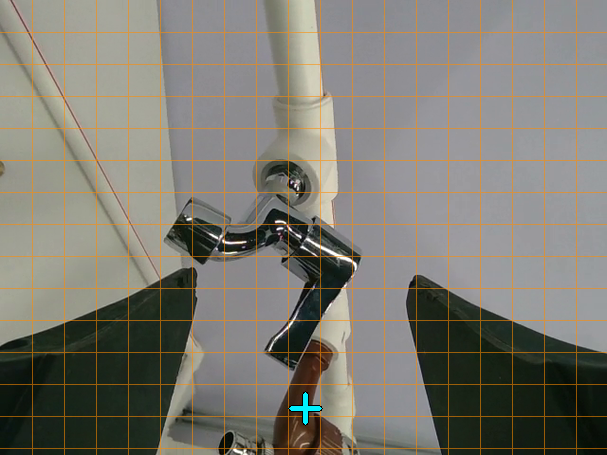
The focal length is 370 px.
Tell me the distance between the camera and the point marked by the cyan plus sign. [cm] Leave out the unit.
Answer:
25.0
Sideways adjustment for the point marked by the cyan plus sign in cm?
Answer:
0.4 right
